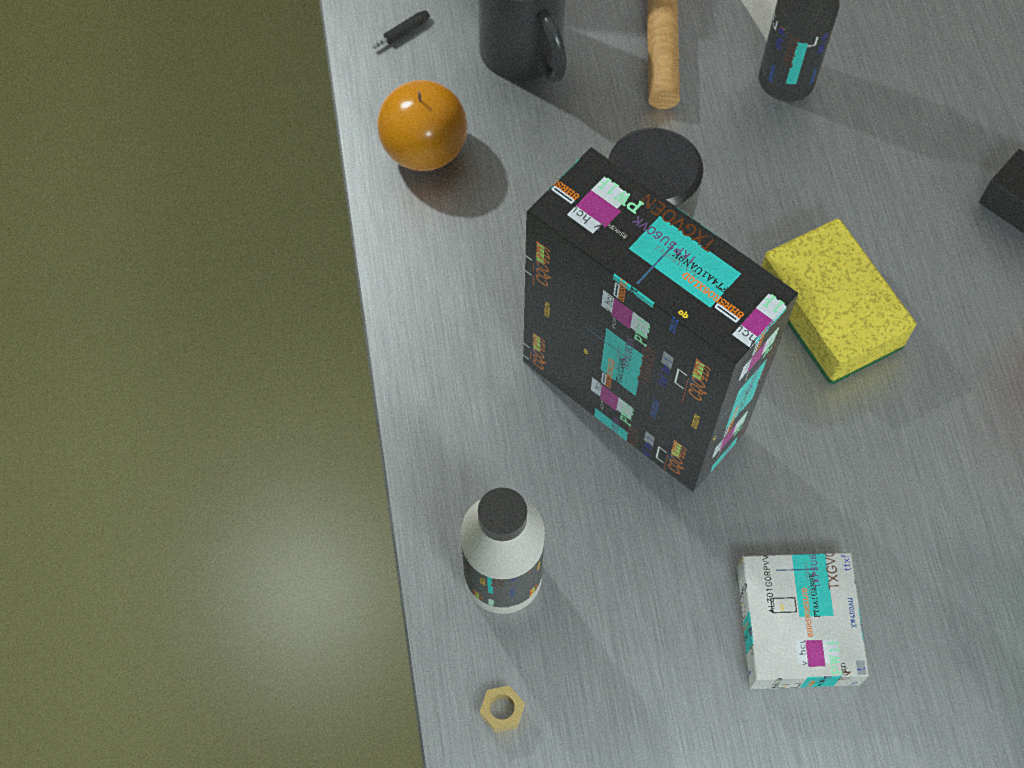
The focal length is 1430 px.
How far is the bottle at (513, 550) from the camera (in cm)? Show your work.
True size ≈ 5.0 cm
Edge pixels: (462, 550), (543, 550)
Size in pixels = 543 - 462 = 81 px
Distance from the camera = focal length × true size / size in pixels = 1430 × 5.0 / 81 = 88.3 cm
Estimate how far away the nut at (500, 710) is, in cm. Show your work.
True size ≈ 3.0 cm
Edge pixels: (494, 731), (509, 686)
Size in pixels = √((509 - 494)² + (731 - 686)²) = 47 px
Distance from the camera = focal length × true size / size in pixels = 1430 × 3.0 / 47 = 91.3 cm
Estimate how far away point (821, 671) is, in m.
0.928
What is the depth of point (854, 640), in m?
0.936
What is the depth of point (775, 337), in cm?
87.3
